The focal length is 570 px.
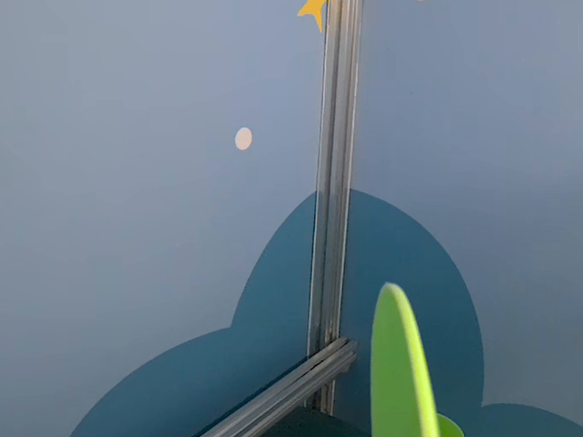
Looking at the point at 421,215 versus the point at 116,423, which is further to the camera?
the point at 421,215

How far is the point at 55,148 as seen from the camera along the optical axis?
0.528m

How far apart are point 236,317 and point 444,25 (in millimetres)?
426

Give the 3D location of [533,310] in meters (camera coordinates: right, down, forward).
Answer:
(0.314, 0.114, 0.693)

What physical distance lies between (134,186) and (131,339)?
0.148 meters

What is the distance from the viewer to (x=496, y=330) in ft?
2.407

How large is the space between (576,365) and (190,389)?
47.2 centimetres

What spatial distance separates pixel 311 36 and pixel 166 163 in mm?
249

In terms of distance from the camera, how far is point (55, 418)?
59.4 cm

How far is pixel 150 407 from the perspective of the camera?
2.244ft

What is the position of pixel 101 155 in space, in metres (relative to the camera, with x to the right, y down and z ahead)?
(-0.155, -0.051, 0.562)

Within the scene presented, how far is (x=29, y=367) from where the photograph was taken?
0.563 m

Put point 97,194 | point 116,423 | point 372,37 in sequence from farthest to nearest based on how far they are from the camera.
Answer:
point 372,37, point 116,423, point 97,194

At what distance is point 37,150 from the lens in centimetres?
51.8

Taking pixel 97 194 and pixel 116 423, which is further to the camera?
pixel 116 423

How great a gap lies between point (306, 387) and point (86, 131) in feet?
1.465

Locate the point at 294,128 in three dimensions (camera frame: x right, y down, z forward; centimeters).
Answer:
(1.1, -10.5, 75.5)

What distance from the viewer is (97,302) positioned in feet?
1.958

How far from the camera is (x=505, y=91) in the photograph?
655 mm

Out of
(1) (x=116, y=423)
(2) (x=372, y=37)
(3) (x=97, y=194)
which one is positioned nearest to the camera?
(3) (x=97, y=194)

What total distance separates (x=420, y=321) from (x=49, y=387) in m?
0.448

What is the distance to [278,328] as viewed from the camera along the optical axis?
2.744 ft
